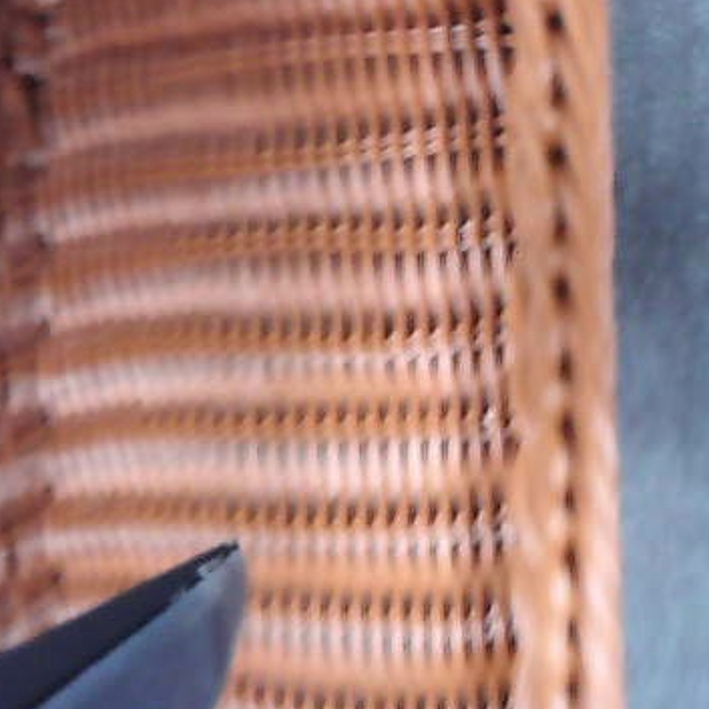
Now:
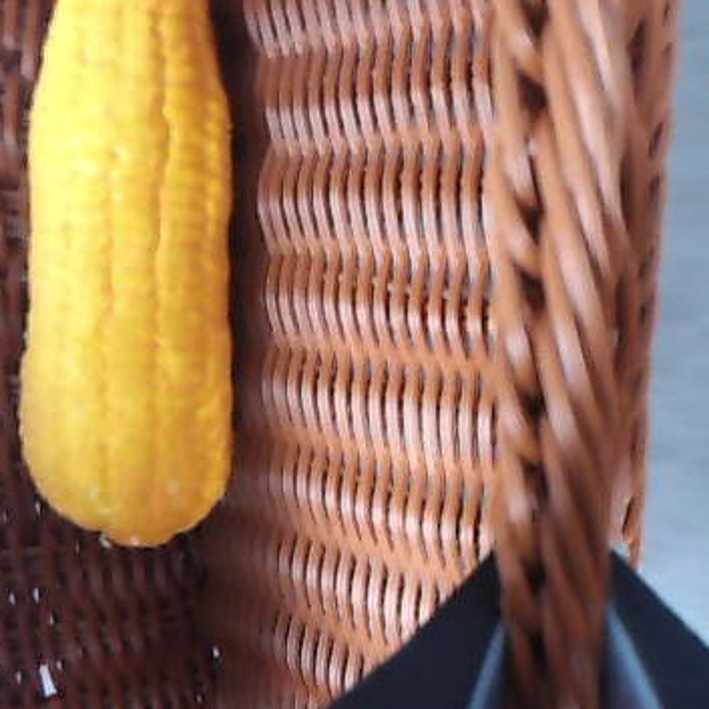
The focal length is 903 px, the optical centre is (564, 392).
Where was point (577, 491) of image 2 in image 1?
moved
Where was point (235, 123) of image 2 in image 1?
out of view
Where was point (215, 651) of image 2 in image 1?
out of view
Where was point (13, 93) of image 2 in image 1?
out of view
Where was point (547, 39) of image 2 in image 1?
moved
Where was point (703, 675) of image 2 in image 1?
on the gripper
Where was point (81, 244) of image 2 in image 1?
out of view
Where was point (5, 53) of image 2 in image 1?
out of view
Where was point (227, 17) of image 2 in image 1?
out of view
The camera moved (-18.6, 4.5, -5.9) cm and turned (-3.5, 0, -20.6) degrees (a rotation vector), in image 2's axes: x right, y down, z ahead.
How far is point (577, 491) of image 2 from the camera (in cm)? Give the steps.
Match in image 1: it moved, so can't triangulate
Depth by eye ≈ 10.7 cm
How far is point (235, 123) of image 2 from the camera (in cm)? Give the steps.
Match in image 1: out of view, so can't triangulate
Depth by eye ≈ 21.7 cm
